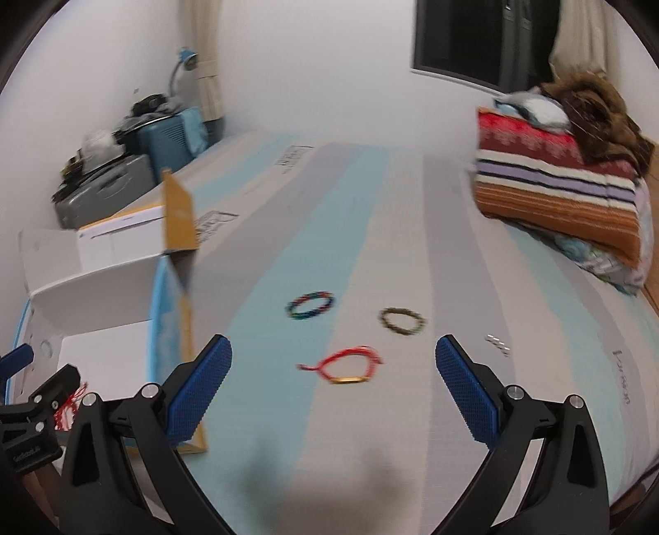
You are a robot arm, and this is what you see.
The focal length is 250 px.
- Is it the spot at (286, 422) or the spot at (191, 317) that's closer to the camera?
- The spot at (286, 422).
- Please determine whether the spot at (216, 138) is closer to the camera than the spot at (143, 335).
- No.
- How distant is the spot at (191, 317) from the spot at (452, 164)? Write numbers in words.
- One hundred eleven centimetres.
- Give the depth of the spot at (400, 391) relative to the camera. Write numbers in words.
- Twenty-nine centimetres.
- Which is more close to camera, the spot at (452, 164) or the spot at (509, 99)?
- The spot at (509, 99).
